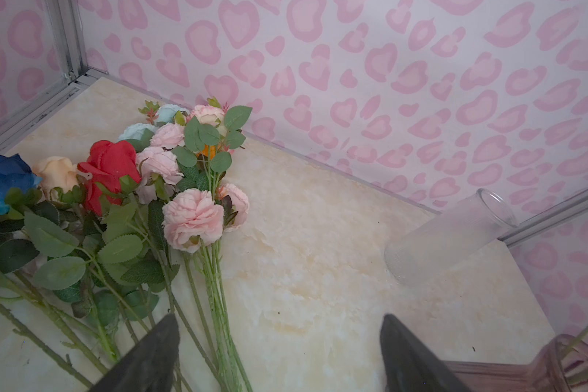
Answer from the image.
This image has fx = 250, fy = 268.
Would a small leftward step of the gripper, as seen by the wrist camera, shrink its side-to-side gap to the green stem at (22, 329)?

Yes

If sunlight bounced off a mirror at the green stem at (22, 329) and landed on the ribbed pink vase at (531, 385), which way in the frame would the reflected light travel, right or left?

Right

